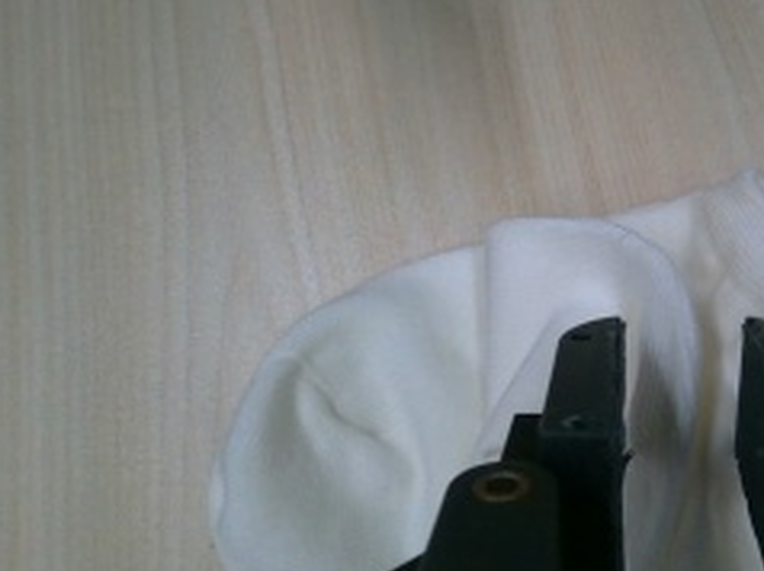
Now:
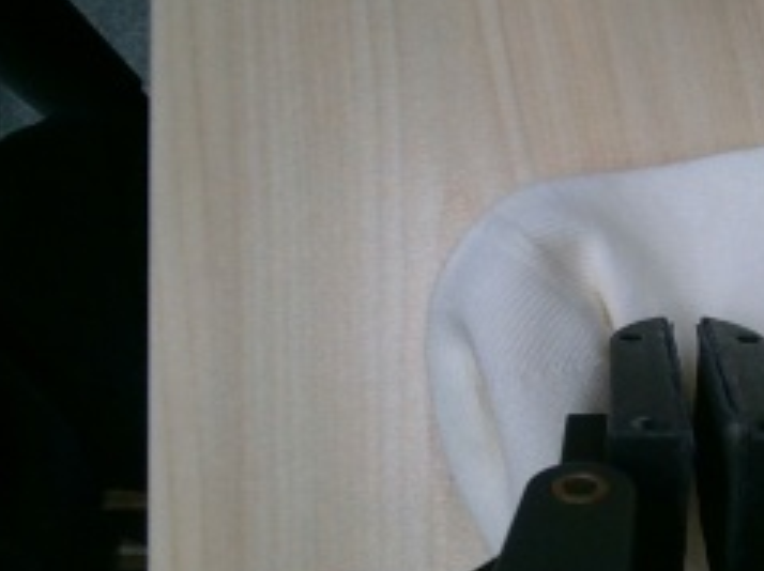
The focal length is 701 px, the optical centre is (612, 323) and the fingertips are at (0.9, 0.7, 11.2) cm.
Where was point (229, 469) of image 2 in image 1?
[2, 552]
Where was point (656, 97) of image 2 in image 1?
[426, 186]
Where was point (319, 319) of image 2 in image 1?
[102, 398]
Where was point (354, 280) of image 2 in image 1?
[139, 359]
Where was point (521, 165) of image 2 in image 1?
[303, 246]
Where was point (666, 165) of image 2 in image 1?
[432, 253]
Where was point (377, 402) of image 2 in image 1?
[160, 476]
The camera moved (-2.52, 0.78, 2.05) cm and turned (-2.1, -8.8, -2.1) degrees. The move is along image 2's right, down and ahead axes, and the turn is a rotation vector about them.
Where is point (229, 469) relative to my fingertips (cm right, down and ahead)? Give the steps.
In image 1: (2, 552)
Lens distortion: small
With the camera's turn undone = (2, 552) rotated by (2.1, 8.8, 2.1) degrees = (168, 483)
Shift in x = 168 - 229 = -61 px
Pixels from centre = 168 - 612 = -444 px
Depth = (focal length * move right - pixels from centre * move ahead) / shift = (701 * (-2.52) - (-444) * 2.05) / (-61) = (-1766.52 - (-910.2)) / (-61) = -856.32 / (-61) = 14.0 cm
Right of the camera = (x - centre x) * depth / focal length = (229 - 612) * 14.0 / 701 = -7.6 cm
Down from the camera = (y - centre y) * depth / focal length = (469 - 323) * 14.0 / 701 = 2.9 cm
Offset = (right, down, depth) - fingertips = (-7.6, 2.9, 14.0) - (0.9, 0.7, 11.2) = (-8.5, 2.2, 2.8) cm
Between the fingers? no
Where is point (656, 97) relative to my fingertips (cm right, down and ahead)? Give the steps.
In image 1: (426, 186)
Lens distortion: small
With the camera's turn undone = (426, 186) rotated by (2.1, 8.8, 2.1) degrees = (542, 159)
Shift in x = 542 - 656 = -114 px
Pixels from centre = 542 - 612 = -70 px
Depth = (focal length * move right - pixels from centre * move ahead) / shift = (701 * (-2.52) - (-70) * 2.05) / (-114) = (-1766.52 - (-143.5)) / (-114) = -1623.02 / (-114) = 14.2 cm
Right of the camera = (x - centre x) * depth / focal length = (656 - 612) * 14.2 / 701 = 0.9 cm
Down from the camera = (y - centre y) * depth / focal length = (97 - 323) * 14.2 / 701 = -4.6 cm
Offset = (right, down, depth) - fingertips = (0.9, -4.6, 14.2) - (0.9, 0.7, 11.2) = (0.0, -5.3, 3.0) cm
Between the fingers? no
